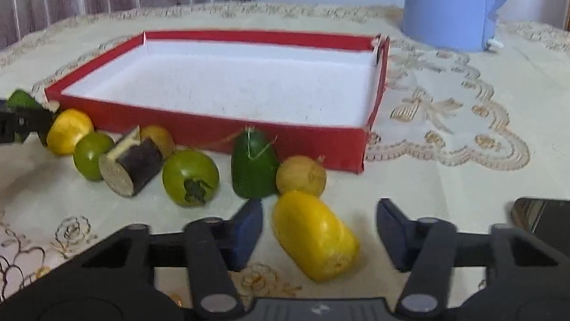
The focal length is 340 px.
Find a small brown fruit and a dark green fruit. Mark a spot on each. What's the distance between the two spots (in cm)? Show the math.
Small brown fruit: pixel (301, 175), depth ≈ 19.0 cm
Dark green fruit: pixel (254, 168), depth ≈ 19.7 cm
Gap across the image ≈ 2.8 cm
Depth gap = 19.7 - 19.0 = 0.7 cm
Distance = sqrt(gap across the image^2 + depth gap^2) = sqrt(2.8^2 + 0.7^2) = 2.9 cm
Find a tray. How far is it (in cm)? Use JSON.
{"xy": [192, 124], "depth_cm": 22.7}
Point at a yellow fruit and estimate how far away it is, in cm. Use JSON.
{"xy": [314, 234], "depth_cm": 14.3}
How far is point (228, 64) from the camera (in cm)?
38.2
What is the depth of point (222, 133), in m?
0.226
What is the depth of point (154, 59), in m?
0.408
